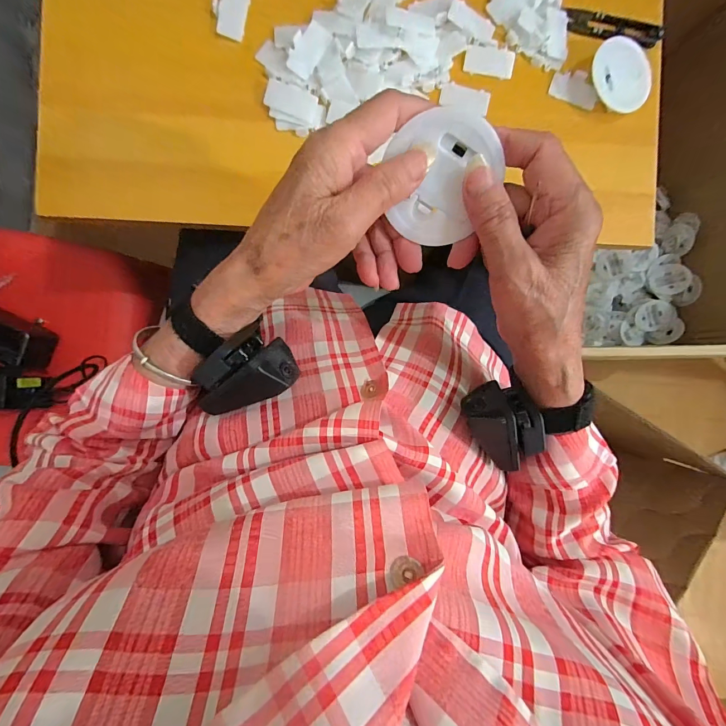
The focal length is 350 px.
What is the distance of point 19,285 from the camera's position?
51.6 cm

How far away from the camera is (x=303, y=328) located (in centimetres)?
27.3

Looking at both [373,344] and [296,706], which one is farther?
[373,344]

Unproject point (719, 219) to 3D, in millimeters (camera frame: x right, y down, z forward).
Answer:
(693, -279, 679)

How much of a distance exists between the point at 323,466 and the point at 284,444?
0.031 meters

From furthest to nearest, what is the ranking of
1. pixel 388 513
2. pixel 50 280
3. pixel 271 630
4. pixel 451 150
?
pixel 50 280
pixel 451 150
pixel 388 513
pixel 271 630

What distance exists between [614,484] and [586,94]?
36.5 centimetres

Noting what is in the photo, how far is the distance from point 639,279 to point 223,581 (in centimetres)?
95.2

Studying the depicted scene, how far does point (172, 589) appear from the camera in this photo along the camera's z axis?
13.3cm

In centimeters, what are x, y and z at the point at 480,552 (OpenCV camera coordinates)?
(5.8, 9.4, 17.4)

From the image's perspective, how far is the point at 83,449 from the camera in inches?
8.80

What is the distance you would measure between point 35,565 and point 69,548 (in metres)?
0.016

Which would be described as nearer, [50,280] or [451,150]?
[451,150]

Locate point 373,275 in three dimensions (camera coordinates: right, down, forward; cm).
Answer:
(0.7, -5.6, 22.2)

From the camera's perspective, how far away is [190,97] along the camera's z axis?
324 mm

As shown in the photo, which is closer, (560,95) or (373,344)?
(373,344)

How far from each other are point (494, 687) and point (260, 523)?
0.109 metres

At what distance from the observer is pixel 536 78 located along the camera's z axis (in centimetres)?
34.2

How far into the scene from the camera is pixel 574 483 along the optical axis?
241mm

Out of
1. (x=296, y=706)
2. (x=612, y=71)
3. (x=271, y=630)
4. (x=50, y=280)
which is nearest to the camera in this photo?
(x=296, y=706)

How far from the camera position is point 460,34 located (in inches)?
13.03

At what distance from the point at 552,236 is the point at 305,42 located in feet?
1.012

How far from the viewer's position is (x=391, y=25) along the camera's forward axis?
314 millimetres
